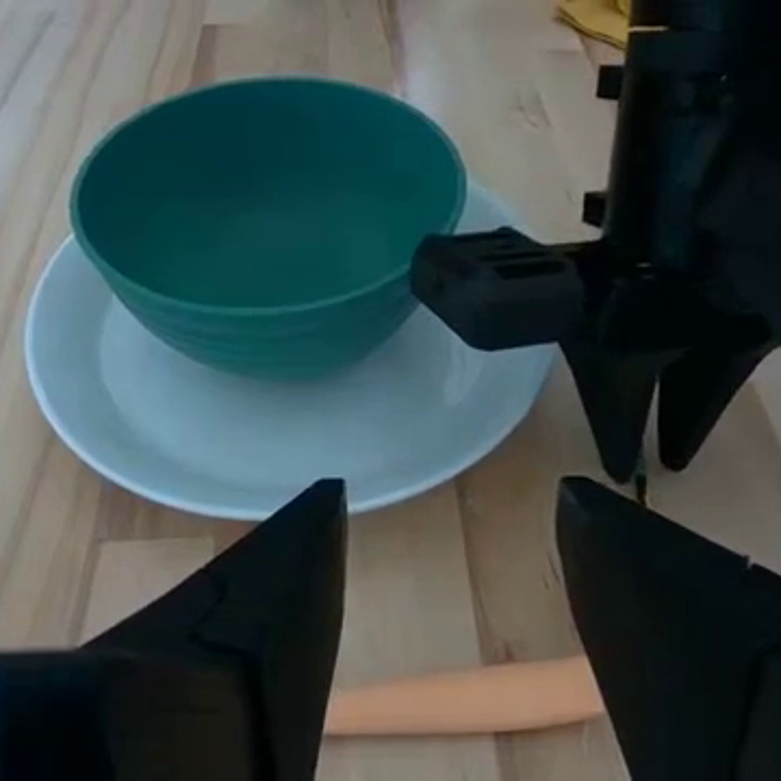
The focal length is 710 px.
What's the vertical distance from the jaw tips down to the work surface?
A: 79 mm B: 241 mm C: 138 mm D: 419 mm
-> C
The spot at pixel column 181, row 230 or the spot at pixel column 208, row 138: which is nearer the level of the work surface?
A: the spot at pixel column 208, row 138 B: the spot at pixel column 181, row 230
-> B
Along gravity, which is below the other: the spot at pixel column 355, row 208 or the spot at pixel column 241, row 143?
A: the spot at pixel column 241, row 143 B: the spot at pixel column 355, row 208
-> B
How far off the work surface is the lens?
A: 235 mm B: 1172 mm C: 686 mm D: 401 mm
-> A
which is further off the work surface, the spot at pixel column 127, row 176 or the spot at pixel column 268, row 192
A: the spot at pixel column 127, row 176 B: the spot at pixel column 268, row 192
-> A
